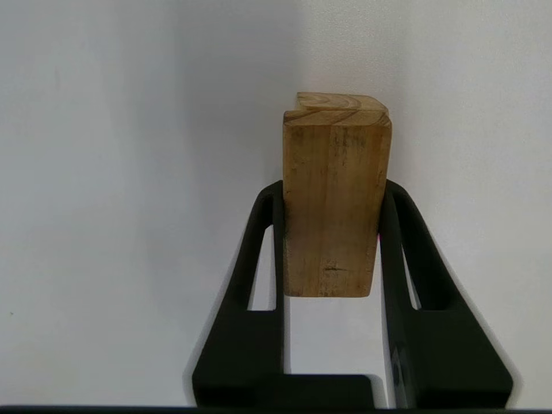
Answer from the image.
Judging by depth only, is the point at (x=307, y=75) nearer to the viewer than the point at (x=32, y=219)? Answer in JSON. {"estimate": true}
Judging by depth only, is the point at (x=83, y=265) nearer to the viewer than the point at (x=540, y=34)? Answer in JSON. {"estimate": false}
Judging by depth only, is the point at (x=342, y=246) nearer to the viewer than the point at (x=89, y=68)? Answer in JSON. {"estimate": true}
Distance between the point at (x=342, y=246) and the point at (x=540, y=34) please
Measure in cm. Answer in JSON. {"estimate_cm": 12.8}
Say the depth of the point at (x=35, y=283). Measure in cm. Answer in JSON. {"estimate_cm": 20.6}
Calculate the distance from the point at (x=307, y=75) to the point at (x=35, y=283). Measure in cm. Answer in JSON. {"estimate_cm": 18.1}
